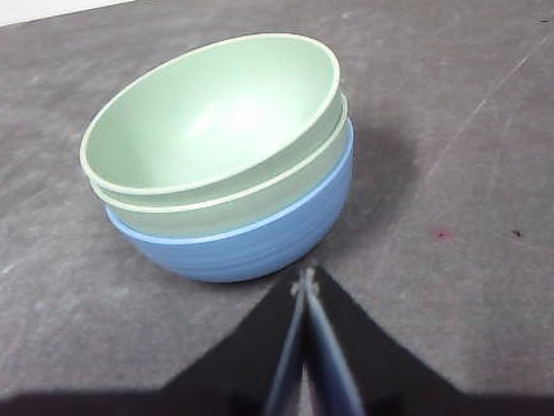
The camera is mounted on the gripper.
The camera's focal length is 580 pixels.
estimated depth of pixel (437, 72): 0.429 m
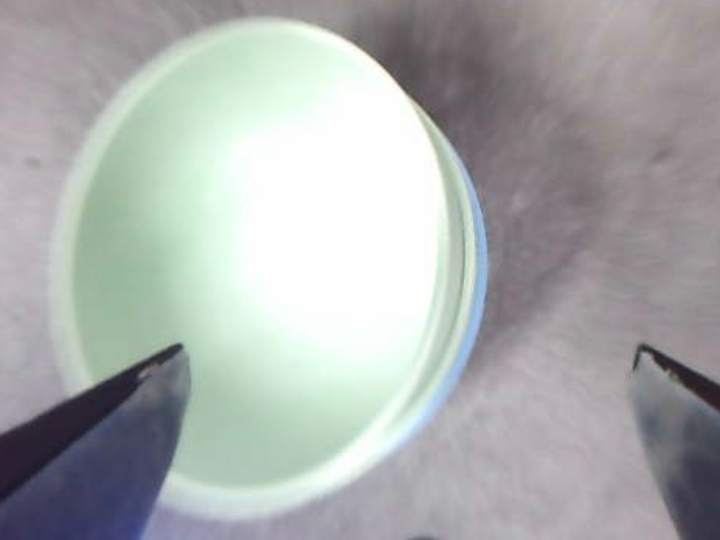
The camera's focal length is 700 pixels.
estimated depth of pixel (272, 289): 0.271 m
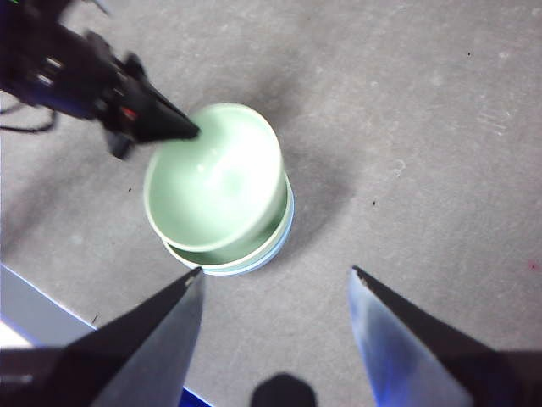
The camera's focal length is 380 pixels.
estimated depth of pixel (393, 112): 0.461 m
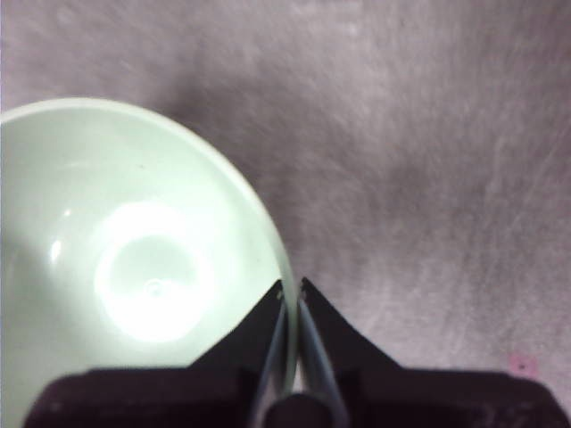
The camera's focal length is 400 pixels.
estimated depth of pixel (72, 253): 0.164 m
